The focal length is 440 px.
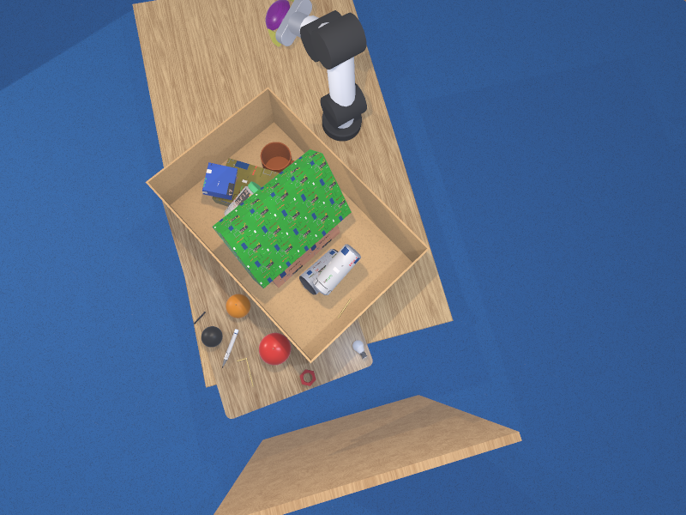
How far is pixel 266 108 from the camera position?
1226 millimetres

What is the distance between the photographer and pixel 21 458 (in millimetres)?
1820

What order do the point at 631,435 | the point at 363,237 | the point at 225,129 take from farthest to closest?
the point at 631,435
the point at 363,237
the point at 225,129

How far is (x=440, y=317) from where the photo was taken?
1.222 metres

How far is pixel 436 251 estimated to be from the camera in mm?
2125

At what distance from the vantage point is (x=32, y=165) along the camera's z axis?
210.3 centimetres

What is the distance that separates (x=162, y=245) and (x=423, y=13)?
186.5cm

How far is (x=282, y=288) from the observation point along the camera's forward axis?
1209mm

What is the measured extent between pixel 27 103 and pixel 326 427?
212.3 centimetres

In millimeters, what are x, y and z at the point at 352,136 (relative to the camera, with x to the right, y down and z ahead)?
(27, -362, 1305)

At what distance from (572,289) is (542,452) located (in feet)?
2.514

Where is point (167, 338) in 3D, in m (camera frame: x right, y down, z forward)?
(-0.785, 0.363, 1.961)

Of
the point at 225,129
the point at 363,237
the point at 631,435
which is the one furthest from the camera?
the point at 631,435

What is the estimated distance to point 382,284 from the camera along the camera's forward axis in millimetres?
1228

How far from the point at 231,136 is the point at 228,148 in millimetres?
49

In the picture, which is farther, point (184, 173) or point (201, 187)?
point (201, 187)

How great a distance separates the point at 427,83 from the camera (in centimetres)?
232.8

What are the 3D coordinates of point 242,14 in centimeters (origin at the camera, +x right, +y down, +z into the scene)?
(-32.3, -77.9, 140.3)

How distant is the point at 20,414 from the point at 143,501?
647mm

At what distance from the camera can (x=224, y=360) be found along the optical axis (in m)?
1.152

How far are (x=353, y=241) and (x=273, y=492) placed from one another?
0.668 m

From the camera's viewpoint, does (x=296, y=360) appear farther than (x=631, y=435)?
No
